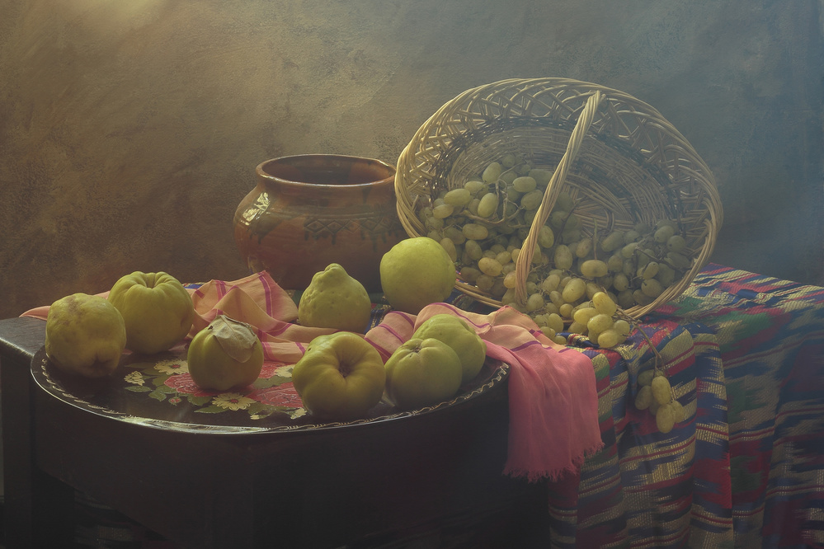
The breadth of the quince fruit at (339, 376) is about 8.0 cm.
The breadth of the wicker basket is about 37.7 cm.
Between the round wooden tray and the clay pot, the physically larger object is the round wooden tray.
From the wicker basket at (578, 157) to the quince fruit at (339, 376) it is 54.2 cm.
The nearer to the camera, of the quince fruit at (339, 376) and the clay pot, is the quince fruit.
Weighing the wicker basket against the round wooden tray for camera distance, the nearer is the round wooden tray.
